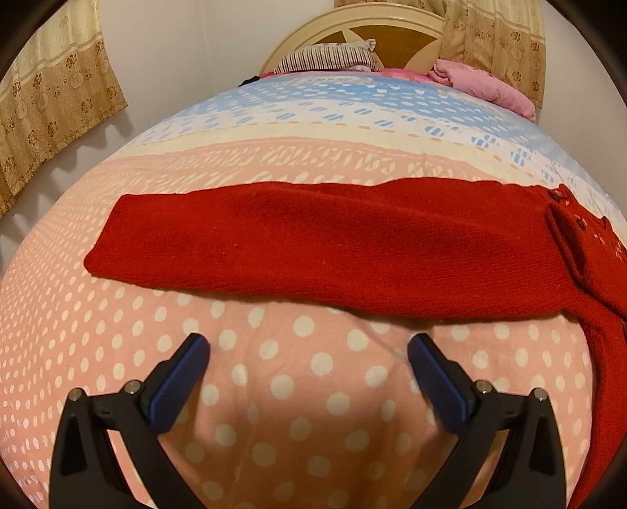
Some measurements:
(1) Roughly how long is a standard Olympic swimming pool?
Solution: An Olympic swimming pool is 50 metres long.
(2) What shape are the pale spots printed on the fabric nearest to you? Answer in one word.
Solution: Round
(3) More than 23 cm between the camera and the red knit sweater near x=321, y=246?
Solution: no
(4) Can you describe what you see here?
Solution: A red knit garment is lying with one sleeve stretched out on a bed with a patterned cover, with pillows, a headboard and curtains in the background.
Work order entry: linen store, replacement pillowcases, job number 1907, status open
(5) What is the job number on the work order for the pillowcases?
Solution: The job number is 1907.
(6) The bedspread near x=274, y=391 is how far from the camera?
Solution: 9 cm
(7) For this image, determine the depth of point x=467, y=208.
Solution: 15 cm
